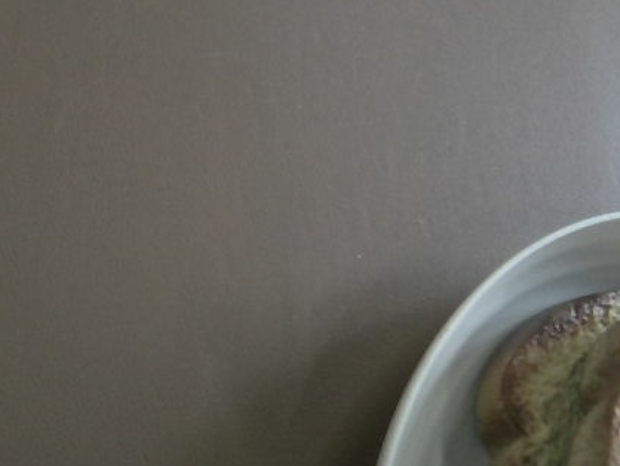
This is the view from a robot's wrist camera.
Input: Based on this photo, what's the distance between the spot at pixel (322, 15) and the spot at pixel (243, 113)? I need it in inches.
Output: 1.7 inches
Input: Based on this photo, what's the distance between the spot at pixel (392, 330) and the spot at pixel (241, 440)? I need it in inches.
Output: 2.0 inches
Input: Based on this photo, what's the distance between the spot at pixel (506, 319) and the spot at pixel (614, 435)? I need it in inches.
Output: 1.8 inches
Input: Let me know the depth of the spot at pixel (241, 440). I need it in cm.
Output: 16.4 centimeters
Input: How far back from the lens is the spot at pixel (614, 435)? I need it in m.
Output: 0.146 meters
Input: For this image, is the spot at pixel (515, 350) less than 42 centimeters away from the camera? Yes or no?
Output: Yes
